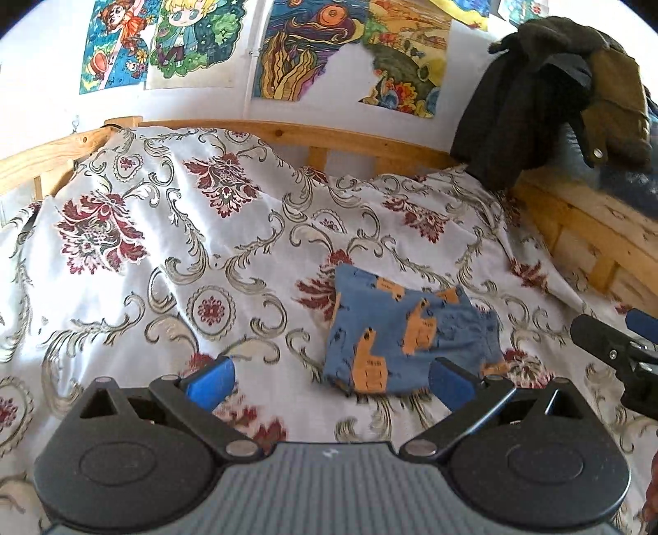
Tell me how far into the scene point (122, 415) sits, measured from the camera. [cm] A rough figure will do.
6 cm
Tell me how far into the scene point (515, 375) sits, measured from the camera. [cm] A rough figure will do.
32 cm
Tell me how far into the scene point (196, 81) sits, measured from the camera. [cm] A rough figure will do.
62 cm
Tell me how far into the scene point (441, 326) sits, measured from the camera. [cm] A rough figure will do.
36 cm
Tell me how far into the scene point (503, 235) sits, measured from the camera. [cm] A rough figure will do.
54 cm
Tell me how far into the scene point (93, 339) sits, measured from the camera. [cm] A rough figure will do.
24 cm
